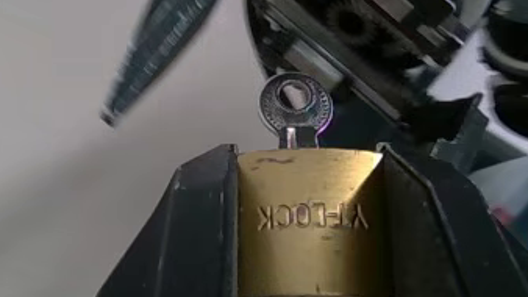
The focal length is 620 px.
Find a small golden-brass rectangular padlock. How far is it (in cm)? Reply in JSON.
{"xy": [311, 235], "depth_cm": 8.9}
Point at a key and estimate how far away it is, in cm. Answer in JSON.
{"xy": [294, 102], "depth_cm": 10.7}
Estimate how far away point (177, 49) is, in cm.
14.4
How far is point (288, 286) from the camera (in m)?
0.086
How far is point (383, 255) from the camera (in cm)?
8.9
